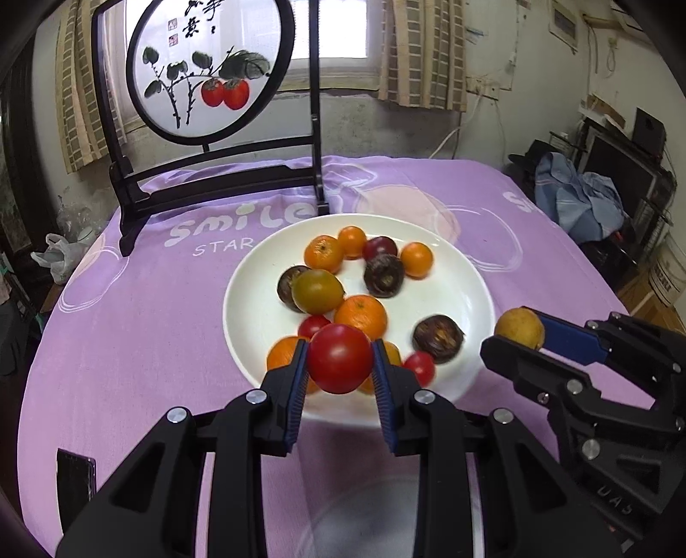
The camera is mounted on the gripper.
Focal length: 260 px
<question>Looking at this photo, what's the depth of the surface at (x=298, y=376)? Report lengths in inches. A rough figure will do. Don't use digits.</question>
<answer>Four inches.</answer>
<question>Need the farther of the surface at (x=150, y=141) and the white plate seen at (x=463, y=265) from the camera.</question>
<answer>The surface at (x=150, y=141).</answer>
<question>Give me the range from the camera to the soft purple cloth seen at (x=149, y=322). Report lengths in inches. A rough figure will do. Don't use digits.</question>
<answer>Nine inches.</answer>
<question>Find the depth of the surface at (x=525, y=328). Report lengths in inches. A rough figure will do. Don't use digits.</question>
<answer>Four inches.</answer>
<question>Is the separation between the surface at (x=379, y=371) and the camera under 8.2 inches?</question>
<answer>Yes.</answer>
